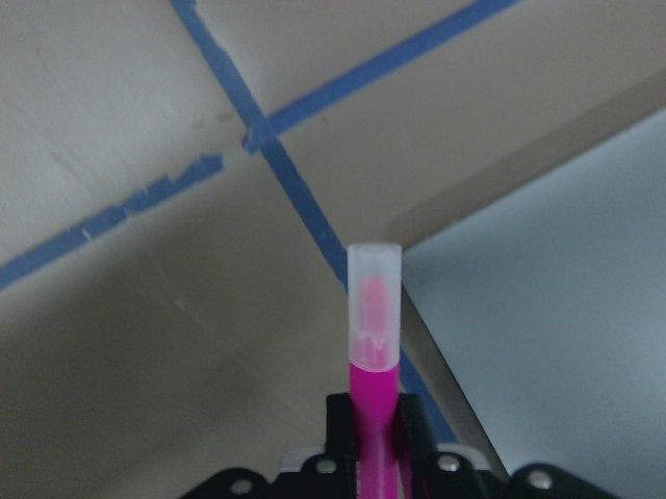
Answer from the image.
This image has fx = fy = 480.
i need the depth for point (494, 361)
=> approximately 23.5 centimeters
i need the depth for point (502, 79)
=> approximately 22.6 centimeters
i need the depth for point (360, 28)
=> approximately 21.8 centimeters
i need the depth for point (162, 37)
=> approximately 21.2 centimeters
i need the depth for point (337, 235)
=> approximately 23.0 centimeters
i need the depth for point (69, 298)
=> approximately 22.3 centimeters
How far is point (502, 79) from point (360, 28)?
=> approximately 7.0 centimeters
